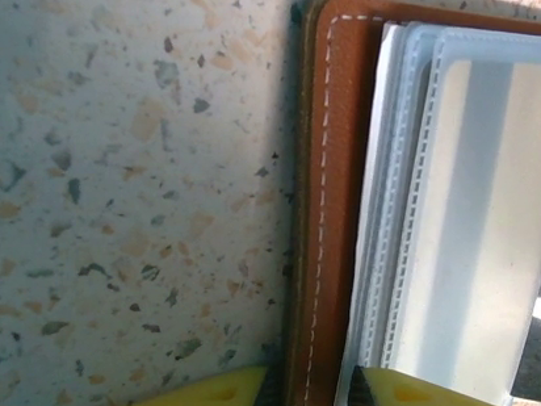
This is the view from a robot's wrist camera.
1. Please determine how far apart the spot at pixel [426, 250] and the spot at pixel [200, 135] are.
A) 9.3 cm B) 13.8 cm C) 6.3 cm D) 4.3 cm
D)
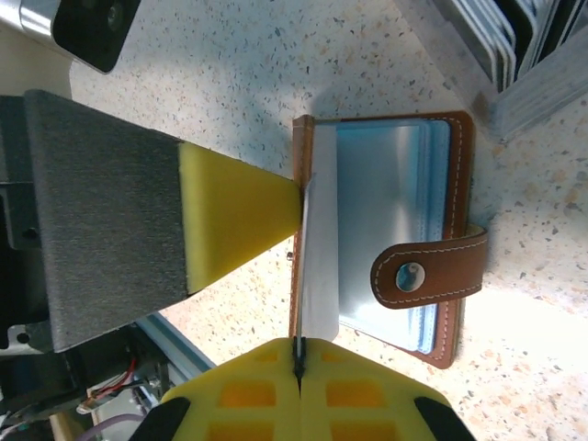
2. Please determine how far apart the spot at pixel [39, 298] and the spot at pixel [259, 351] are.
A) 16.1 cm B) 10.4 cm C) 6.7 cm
C)
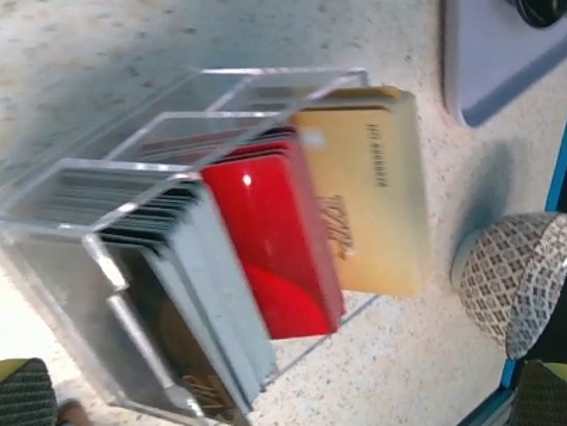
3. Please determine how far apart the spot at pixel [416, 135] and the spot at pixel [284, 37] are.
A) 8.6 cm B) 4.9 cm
A)
